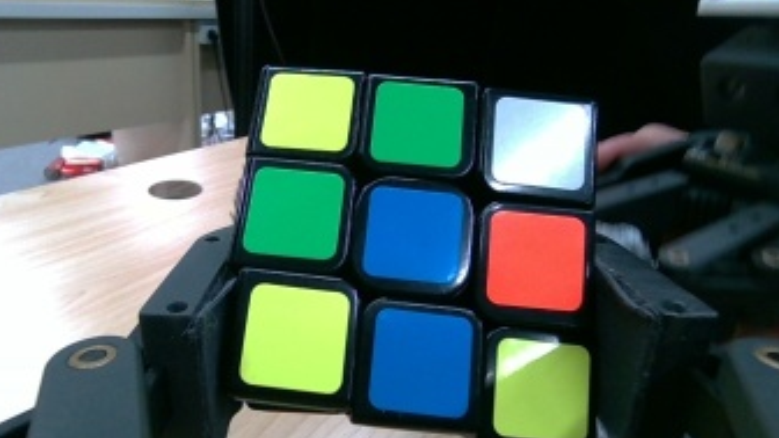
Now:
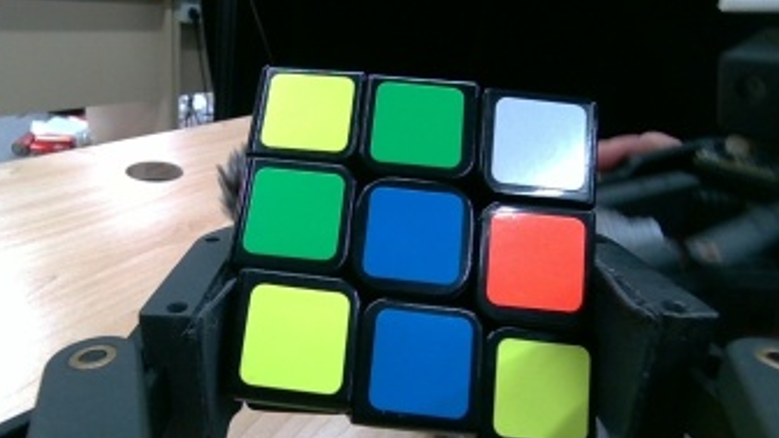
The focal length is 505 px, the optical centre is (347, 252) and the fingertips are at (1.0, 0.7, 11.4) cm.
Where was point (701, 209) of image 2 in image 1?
[689, 209]
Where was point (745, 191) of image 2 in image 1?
[734, 189]
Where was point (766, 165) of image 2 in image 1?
[750, 164]
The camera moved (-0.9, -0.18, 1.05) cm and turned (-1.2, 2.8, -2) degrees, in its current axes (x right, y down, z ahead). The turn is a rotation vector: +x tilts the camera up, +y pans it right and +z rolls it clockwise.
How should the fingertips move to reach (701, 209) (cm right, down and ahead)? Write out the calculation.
Match in image 1: (689, 209)
Lens distortion: small
Without the rotation = (689, 209) rotated by (1.2, -2.8, 2) degrees = (656, 211)
Shift in x = 656 - 701 = -45 px
Pixels from centre = 656 - 347 = 309 px
Depth = (focal length * move right - pixels from centre * move ahead) / shift = (505 * (-0.9) - 309 * 1.05) / (-45) = (-454.5 - 324.45) / (-45) = -778.95 / (-45) = 17.3 cm
Right of the camera: about 12.3 cm
Down from the camera: about -1.5 cm
From the fingertips = (right, down, depth) - fingertips = (12.3, -1.5, 17.3) - (1.0, 0.7, 11.4) = (11.3, -2.2, 5.9) cm
Between the fingers? no
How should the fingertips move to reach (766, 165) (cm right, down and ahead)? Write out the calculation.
Match in image 1: (750, 164)
Lens distortion: small
Without the rotation = (750, 164) rotated by (1.2, -2.8, 2) degrees = (715, 170)
Shift in x = 715 - 766 = -51 px
Pixels from centre = 715 - 347 = 368 px
Depth = (focal length * move right - pixels from centre * move ahead) / shift = (505 * (-0.9) - 368 * 1.05) / (-51) = (-454.5 - 386.4) / (-51) = -840.9 / (-51) = 16.5 cm
Right of the camera: about 13.9 cm
Down from the camera: about -2.9 cm
From the fingertips = (right, down, depth) - fingertips = (13.9, -2.9, 16.5) - (1.0, 0.7, 11.4) = (12.9, -3.6, 5.1) cm
Between the fingers? no
